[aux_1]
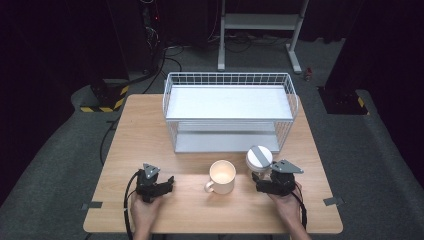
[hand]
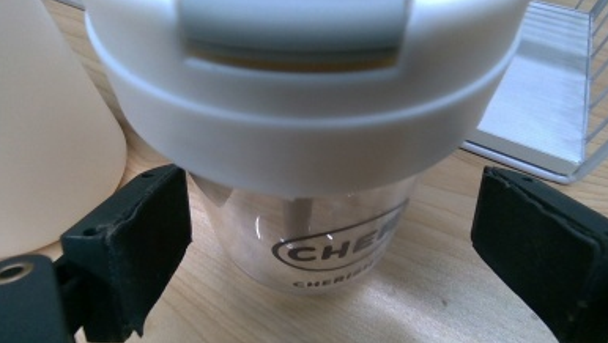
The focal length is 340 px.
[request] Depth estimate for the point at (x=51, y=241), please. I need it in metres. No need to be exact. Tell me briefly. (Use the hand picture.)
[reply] Somewhere near 0.14 metres.
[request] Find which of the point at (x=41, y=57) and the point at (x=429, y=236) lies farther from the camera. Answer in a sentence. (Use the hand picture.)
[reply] That would be the point at (x=429, y=236).
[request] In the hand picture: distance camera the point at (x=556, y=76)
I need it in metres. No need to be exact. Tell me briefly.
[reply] About 0.19 metres from the camera.
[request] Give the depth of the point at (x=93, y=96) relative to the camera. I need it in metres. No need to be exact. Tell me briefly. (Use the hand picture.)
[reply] 0.14 metres from the camera.
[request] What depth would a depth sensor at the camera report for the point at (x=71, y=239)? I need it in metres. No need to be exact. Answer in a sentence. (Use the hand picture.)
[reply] Its depth is about 0.06 metres.
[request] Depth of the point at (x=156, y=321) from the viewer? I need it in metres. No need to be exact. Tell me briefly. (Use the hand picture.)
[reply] Roughly 0.13 metres from the viewpoint.
